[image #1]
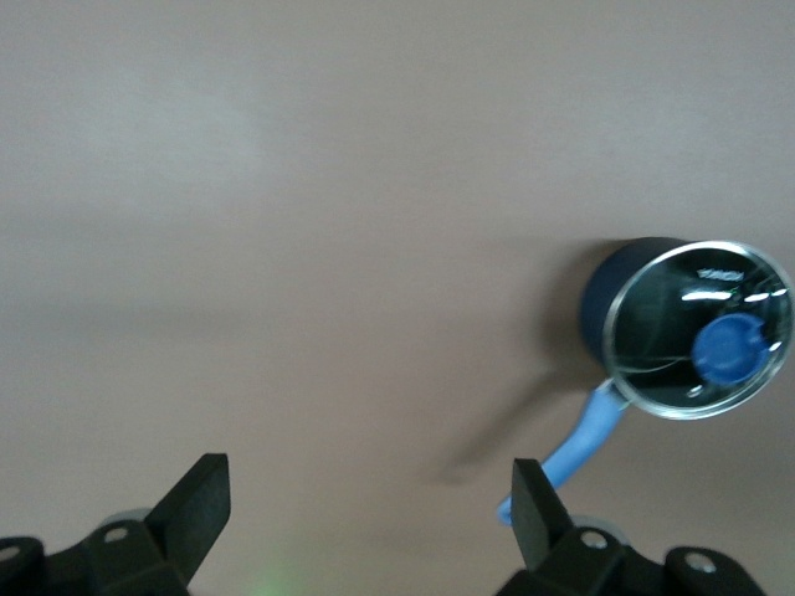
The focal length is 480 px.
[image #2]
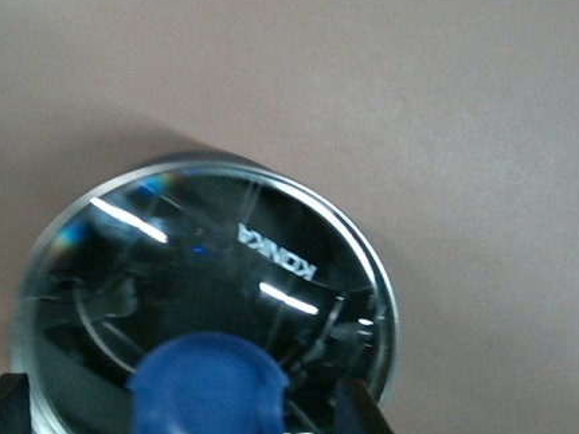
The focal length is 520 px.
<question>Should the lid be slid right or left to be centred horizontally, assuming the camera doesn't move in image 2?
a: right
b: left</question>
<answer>a</answer>
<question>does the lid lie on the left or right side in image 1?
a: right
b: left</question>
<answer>a</answer>
